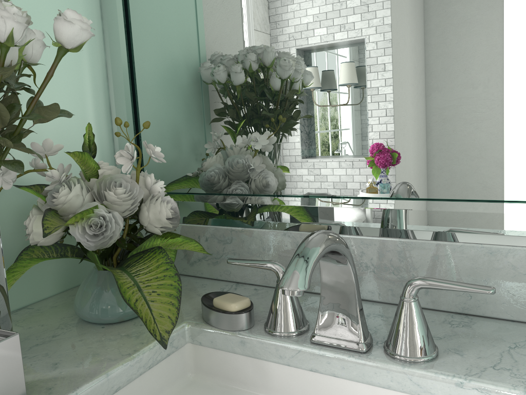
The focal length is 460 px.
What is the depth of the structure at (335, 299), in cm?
68.5
